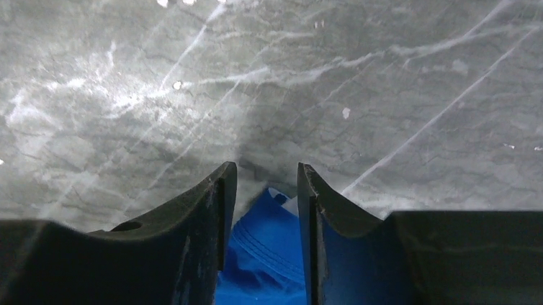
Q: How far must I translate sideways so my jaws align with the blue cloth at <261, 280>? (Unit: cm)
A: 0.4 left
Q: What depth does the camera see the blue cloth at <261, 280> at? (Unit: cm)
A: 17.0
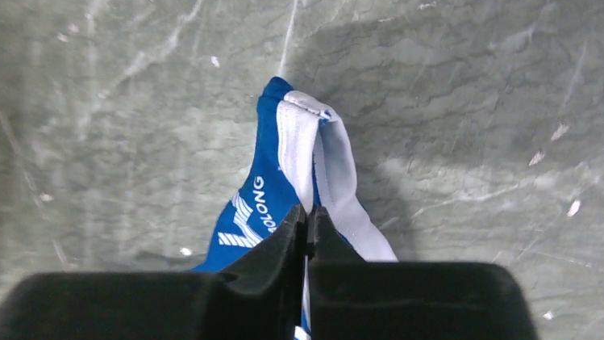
Q: How far must I translate sideways so my jaws align with the cloth at <302, 170>? (Unit: cm)
A: 0.4 left
Q: What depth does the camera see the cloth at <302, 170> at? (Unit: cm)
A: 15.0
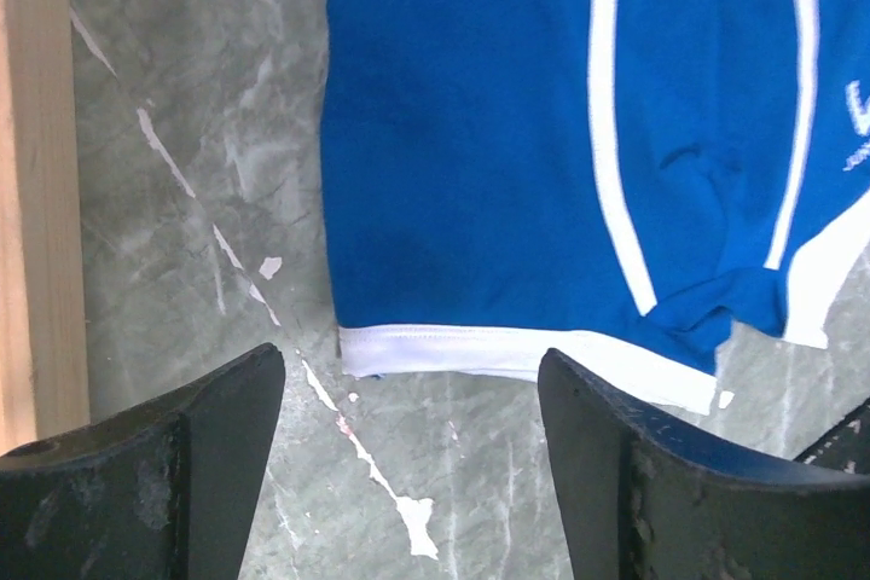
Q: How far must I translate sideways so my jaws align with the underwear at <621, 172>? (Unit: cm)
A: 8.3 right
Q: What depth does the camera see the underwear at <621, 172> at? (Unit: cm)
A: 21.2
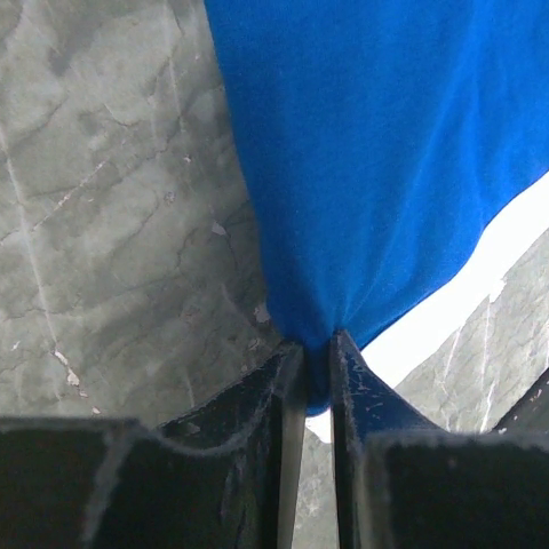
Q: How far must I translate sideways so my jaws align with the blue cloth at <413, 103>? (Unit: cm)
A: 2.8 right
Q: What depth does the camera see the blue cloth at <413, 103> at? (Unit: cm)
A: 14.3
